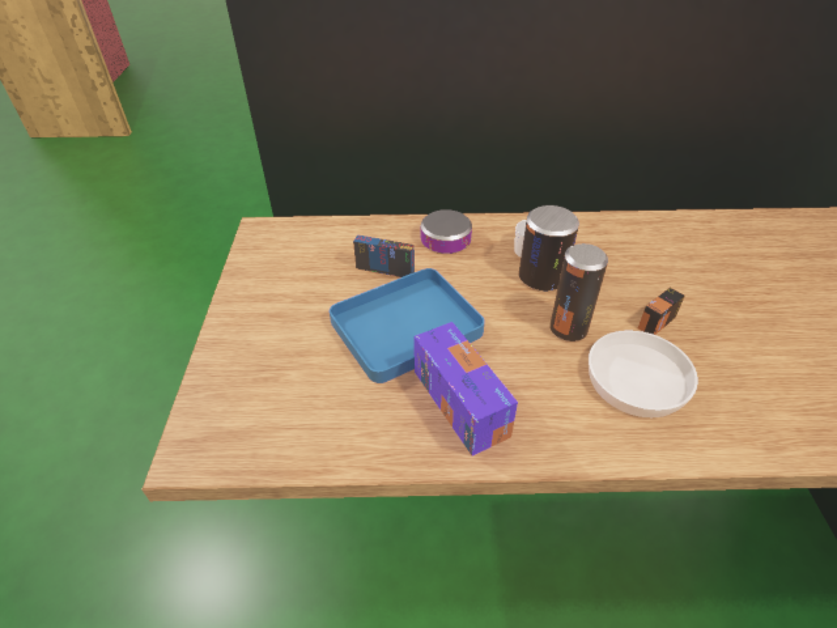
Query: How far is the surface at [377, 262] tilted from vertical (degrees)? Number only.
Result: 0
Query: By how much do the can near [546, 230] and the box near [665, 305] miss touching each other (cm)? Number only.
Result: 13
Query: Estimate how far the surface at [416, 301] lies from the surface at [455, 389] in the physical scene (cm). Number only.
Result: 23
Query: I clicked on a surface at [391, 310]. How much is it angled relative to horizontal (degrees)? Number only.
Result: 0
